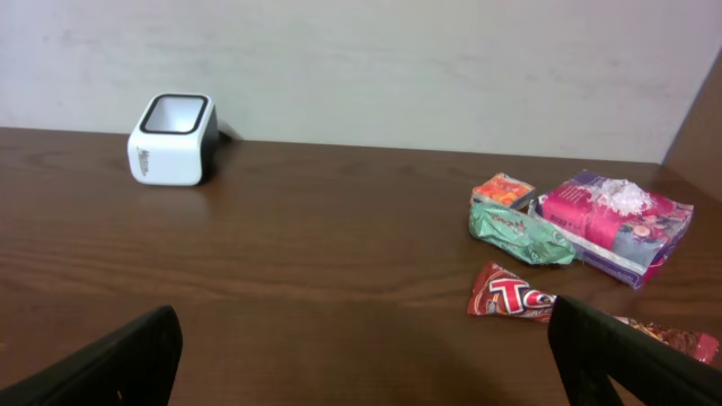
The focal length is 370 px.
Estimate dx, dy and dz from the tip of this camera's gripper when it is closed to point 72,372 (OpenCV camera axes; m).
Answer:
(-0.048, -0.006, -0.033)

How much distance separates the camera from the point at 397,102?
1.907 ft

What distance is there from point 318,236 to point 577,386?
331 millimetres

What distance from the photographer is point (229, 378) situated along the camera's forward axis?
25.4 cm

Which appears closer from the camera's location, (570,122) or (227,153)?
(227,153)

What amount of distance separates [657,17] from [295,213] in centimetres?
59.1

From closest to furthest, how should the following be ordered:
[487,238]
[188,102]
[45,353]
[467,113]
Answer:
1. [45,353]
2. [487,238]
3. [188,102]
4. [467,113]

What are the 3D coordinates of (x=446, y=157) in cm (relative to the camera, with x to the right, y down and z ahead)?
(14.6, -7.3, 60.7)

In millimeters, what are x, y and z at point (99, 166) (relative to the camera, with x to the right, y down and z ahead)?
(-358, -49, 503)

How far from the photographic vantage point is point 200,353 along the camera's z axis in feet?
0.885

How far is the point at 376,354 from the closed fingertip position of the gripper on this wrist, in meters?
0.202

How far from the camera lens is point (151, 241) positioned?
373 millimetres

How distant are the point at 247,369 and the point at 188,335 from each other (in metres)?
0.058

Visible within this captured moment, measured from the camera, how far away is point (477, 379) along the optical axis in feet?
0.874

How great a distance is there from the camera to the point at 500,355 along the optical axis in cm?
28.5

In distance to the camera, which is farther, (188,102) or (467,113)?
(467,113)

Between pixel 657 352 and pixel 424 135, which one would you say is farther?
pixel 424 135

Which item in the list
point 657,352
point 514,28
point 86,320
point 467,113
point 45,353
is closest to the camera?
point 657,352

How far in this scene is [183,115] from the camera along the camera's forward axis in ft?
1.531

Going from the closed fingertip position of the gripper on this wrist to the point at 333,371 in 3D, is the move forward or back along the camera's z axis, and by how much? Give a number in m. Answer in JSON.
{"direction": "forward", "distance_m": 0.169}

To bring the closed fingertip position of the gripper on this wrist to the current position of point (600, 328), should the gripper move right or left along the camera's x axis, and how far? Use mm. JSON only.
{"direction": "right", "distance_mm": 51}

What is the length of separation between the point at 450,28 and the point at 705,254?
0.425 metres

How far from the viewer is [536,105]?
0.591 m

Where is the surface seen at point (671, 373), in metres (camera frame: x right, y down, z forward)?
(0.052, 0.029, 0.060)

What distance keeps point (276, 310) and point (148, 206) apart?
229mm

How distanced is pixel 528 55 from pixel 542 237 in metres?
0.318

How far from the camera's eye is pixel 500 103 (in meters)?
0.587
